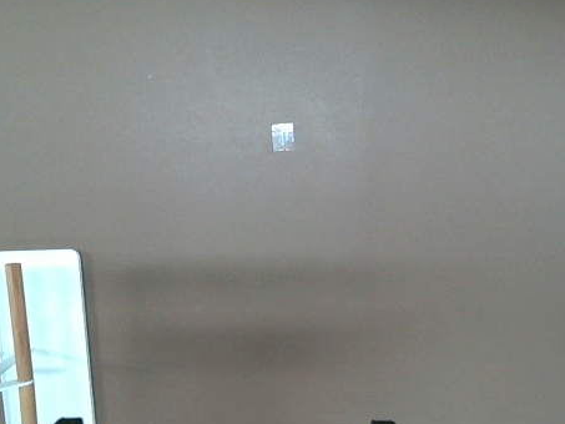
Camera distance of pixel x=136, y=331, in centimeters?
55.7 centimeters

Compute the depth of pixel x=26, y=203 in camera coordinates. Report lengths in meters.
0.540 meters

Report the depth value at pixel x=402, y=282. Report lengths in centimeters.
57.2 centimeters

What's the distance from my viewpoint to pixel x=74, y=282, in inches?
21.4 inches

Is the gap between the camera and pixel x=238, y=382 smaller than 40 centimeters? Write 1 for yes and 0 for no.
0

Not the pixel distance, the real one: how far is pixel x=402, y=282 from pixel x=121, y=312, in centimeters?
33.3 centimeters

